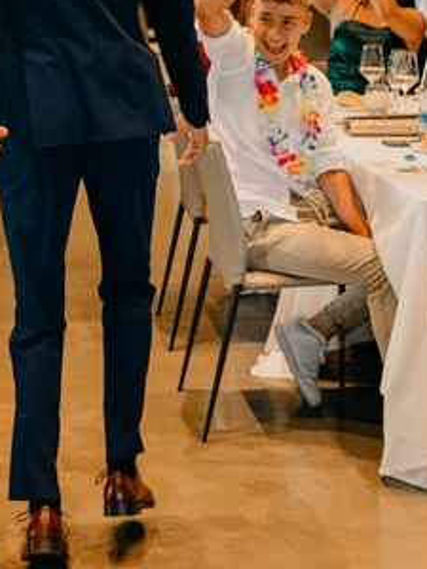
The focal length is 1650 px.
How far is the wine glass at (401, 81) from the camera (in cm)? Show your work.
Edges: (403, 49), (403, 114)
Actual span ≈ 20.4 cm
Apparent span = 114 - 49 = 65 px
Depth = focal length · actual span / apparent span = 1650 · 20.4 / 65 = 517.8 cm
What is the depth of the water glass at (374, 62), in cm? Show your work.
Edges: (367, 43), (374, 84)
Actual span ≈ 13.3 cm
Apparent span = √((374 - 367)² + (84 - 43)²) = 42 px
Depth = focal length · actual span / apparent span = 1650 · 13.3 / 42 = 522.5 cm
